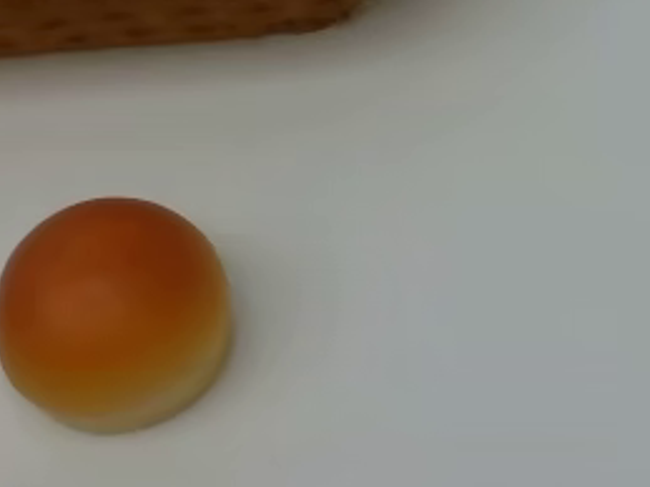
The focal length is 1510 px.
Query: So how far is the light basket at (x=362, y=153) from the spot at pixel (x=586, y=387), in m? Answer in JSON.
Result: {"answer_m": null}
Query: Compute the depth of the red-yellow fruit at (x=111, y=310) in camera coordinates. In m, please. Answer in JSON.
Result: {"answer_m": 0.413}
Query: Estimate the distance from the camera to the spot at pixel (x=515, y=207). In m, please. Answer in JSON.
Result: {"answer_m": 0.478}
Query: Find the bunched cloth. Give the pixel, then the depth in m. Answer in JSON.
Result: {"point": null, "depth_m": null}
